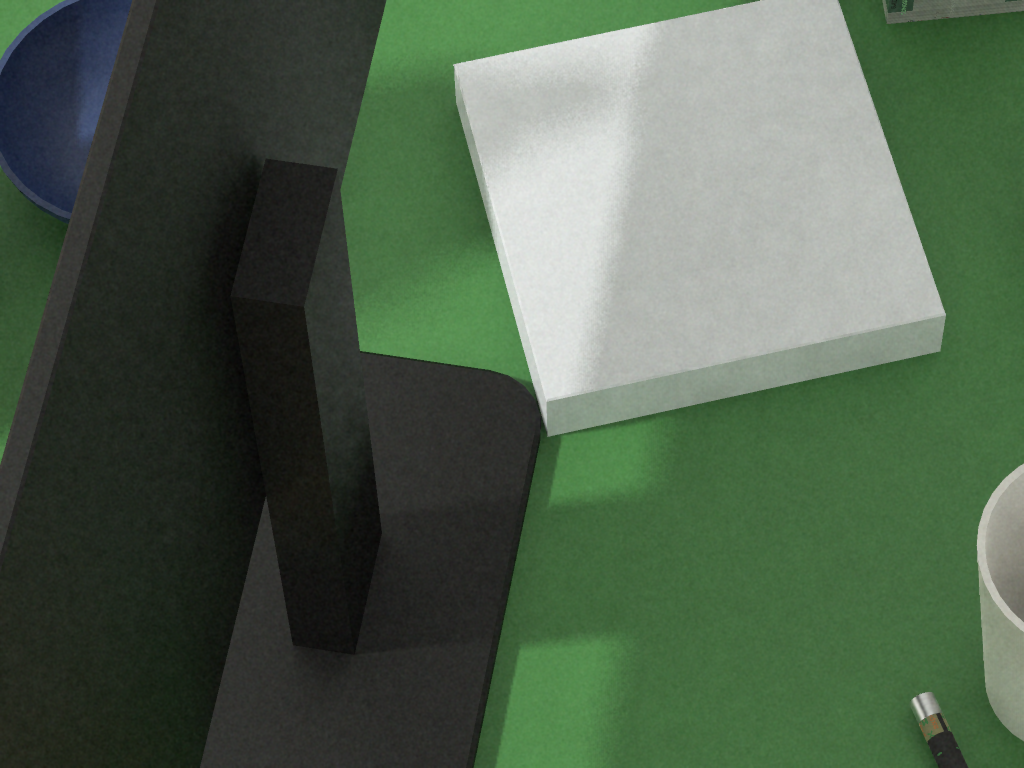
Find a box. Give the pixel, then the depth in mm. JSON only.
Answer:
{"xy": [695, 211], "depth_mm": 1512}

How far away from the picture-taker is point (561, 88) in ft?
5.065

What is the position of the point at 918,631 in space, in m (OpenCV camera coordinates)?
(0.162, 0.099, 1.449)

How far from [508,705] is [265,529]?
0.404ft

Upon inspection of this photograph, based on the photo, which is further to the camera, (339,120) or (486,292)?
(486,292)

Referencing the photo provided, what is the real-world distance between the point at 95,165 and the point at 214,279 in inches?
6.71

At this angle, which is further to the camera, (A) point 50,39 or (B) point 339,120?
(A) point 50,39

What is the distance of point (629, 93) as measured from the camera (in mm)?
1542

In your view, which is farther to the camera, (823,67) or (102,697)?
(823,67)

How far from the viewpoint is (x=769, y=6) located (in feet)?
5.125

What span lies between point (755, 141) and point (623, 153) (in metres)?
0.056

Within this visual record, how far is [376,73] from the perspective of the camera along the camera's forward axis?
62.50 inches

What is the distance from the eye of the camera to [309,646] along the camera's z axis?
4.725 ft

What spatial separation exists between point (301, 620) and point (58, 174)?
25.4 cm

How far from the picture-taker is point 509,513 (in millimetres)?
1468

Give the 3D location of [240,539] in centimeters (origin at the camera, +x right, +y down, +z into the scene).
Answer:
(-9.7, 5.6, 130.0)

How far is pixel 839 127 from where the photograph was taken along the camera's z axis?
153.1 cm

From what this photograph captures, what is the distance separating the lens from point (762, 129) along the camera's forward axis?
1.531 metres
